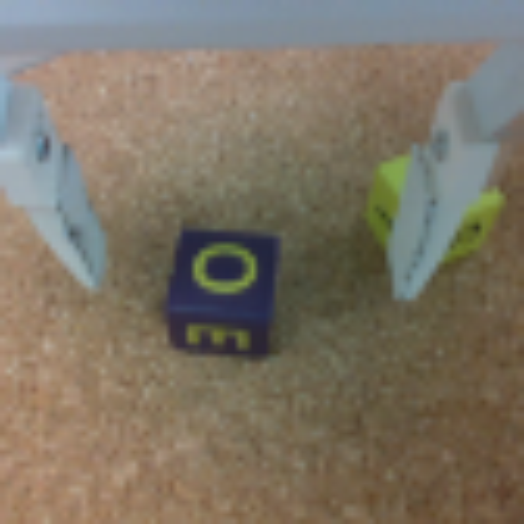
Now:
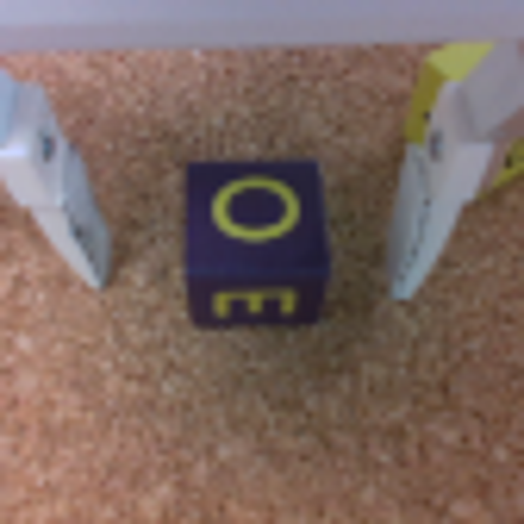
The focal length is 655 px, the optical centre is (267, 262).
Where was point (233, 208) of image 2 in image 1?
[209, 266]
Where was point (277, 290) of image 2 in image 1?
[234, 330]
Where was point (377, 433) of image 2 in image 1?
[298, 447]
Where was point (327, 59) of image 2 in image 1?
[314, 152]
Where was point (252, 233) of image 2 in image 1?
[219, 286]
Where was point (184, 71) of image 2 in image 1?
[200, 151]
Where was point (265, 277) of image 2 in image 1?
[224, 318]
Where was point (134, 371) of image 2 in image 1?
[123, 376]
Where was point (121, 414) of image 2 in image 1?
[109, 407]
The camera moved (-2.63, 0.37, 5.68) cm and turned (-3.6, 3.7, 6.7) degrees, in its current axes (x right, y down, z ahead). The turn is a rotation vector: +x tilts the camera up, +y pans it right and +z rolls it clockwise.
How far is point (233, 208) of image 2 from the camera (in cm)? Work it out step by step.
Match in image 1: (209, 266)
Lens distortion: small
With the camera's turn undone = (209, 266) rotated by (3.6, -3.7, -6.7) degrees = (165, 234)
Parallax in x = 165 - 233 = -68 px
Pixels from centre = 165 - 267 = -102 px
Depth = (focal length * move right - pixels from centre * move ahead) / parallax = (655 * (-2.63) - (-102) * 5.68) / (-68) = (-1722.65 - (-579.36)) / (-68) = -1143.29 / (-68) = 16.8 cm
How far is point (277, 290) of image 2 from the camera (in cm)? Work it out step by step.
Match in image 1: (234, 330)
Lens distortion: small
With the camera's turn undone = (234, 330) rotated by (3.6, -3.7, -6.7) degrees = (198, 295)
Parallax in x = 198 - 277 = -79 px
Pixels from centre = 198 - 267 = -69 px
Depth = (focal length * move right - pixels from centre * move ahead) / parallax = (655 * (-2.63) - (-69) * 5.68) / (-79) = (-1722.65 - (-391.92)) / (-79) = -1330.73 / (-79) = 16.8 cm
